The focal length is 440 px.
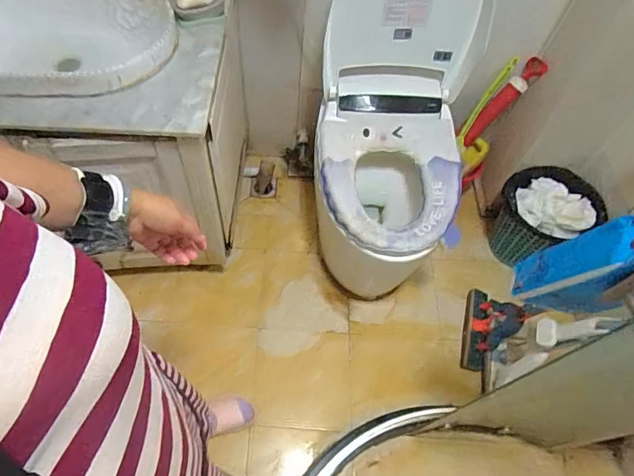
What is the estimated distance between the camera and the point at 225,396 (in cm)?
131.1

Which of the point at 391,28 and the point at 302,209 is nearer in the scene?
the point at 391,28

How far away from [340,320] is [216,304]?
1.413ft

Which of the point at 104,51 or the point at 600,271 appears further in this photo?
the point at 104,51

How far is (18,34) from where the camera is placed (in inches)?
42.66

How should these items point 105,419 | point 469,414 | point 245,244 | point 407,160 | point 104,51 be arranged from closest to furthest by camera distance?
point 105,419
point 104,51
point 469,414
point 407,160
point 245,244

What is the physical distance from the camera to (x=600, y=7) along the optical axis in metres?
1.32

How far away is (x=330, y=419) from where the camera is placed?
1.31 meters

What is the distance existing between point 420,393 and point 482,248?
1.944 feet

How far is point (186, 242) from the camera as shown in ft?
2.07

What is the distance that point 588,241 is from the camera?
0.62m

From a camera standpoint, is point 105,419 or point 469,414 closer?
point 105,419

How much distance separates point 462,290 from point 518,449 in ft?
1.68

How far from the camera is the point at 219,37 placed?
44.04 inches

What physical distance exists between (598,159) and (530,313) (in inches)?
22.10

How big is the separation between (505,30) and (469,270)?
78.1cm

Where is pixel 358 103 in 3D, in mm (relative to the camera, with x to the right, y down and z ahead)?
(114, -387, 1307)

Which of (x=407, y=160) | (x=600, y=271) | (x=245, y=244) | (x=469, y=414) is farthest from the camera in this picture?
(x=245, y=244)

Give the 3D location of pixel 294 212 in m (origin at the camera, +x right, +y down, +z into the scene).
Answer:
(-0.091, -0.093, 1.650)

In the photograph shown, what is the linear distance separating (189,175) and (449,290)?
3.272 ft

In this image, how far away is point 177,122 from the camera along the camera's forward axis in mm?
920

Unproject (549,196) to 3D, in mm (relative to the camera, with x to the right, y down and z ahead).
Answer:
(742, -133, 1521)

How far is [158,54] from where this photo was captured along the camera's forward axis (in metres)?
0.98
